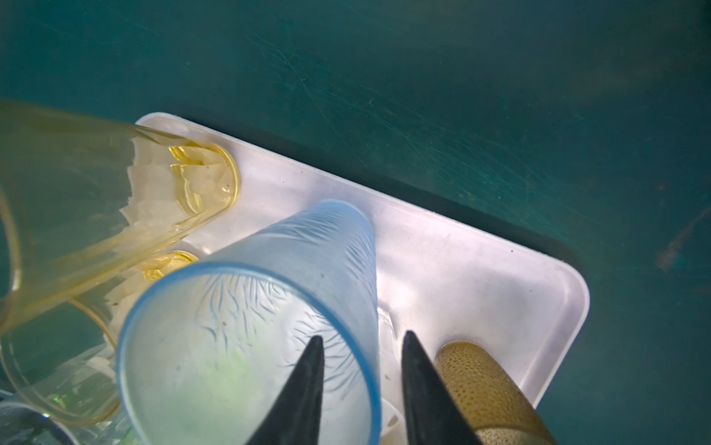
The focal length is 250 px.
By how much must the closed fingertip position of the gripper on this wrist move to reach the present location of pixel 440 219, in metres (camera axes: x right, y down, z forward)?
(0.066, -0.040, 0.102)

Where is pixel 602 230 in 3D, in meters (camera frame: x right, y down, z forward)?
(0.185, 0.019, 0.188)

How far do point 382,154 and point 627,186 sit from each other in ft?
0.59

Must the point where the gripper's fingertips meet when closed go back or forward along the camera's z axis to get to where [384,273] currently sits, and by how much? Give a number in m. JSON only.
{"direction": "forward", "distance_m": 0.116}

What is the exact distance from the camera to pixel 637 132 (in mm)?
175

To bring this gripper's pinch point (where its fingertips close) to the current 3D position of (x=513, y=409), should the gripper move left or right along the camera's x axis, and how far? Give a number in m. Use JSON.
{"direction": "right", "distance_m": 0.089}

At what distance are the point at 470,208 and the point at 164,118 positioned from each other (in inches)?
10.02

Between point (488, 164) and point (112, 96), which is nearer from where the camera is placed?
point (488, 164)

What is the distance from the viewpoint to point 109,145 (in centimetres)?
11.2

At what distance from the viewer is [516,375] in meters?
0.21

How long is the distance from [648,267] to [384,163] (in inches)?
8.40

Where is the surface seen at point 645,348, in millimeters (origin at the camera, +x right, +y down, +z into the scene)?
(230, 108, 199)

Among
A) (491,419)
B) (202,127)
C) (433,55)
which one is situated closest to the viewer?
(491,419)

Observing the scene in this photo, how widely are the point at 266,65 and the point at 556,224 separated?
25.2cm

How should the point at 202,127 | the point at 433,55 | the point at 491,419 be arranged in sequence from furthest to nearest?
the point at 202,127 > the point at 433,55 > the point at 491,419

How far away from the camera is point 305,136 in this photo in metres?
0.20

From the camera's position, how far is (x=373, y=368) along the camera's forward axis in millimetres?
70

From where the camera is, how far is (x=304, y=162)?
20.4 centimetres

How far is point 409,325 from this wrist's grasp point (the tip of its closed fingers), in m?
0.14

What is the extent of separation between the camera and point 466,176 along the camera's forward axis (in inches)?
7.58

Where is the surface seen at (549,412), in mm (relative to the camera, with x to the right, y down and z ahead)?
(168, 171, 219)

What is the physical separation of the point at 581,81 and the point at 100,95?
38.2 cm

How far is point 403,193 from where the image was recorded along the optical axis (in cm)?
20.0

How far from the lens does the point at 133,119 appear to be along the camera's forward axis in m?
0.22

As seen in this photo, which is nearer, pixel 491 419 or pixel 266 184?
pixel 491 419

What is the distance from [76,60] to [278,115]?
0.605 ft

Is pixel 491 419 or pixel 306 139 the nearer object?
pixel 491 419
